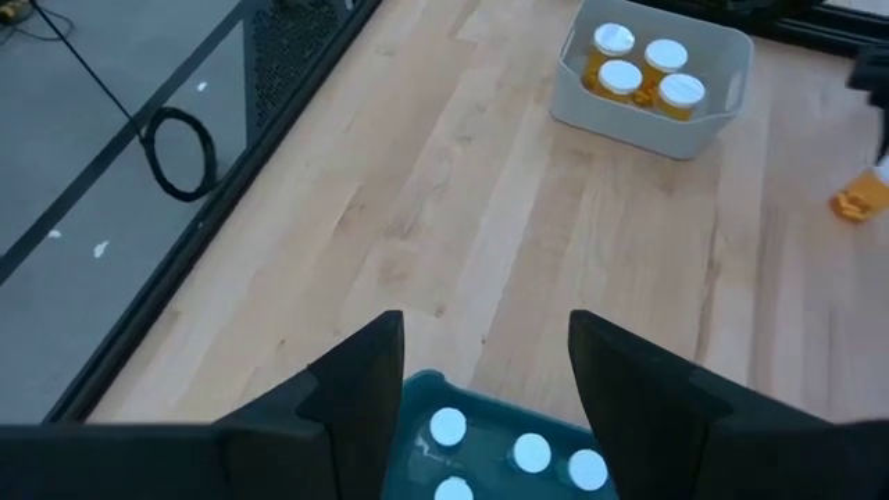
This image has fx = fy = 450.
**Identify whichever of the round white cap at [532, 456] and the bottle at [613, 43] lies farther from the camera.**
The bottle sits farther back.

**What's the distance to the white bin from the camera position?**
Around 0.510 meters.

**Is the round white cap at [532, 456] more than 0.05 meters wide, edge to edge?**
no

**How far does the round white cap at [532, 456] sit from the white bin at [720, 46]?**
Roughly 0.496 meters.

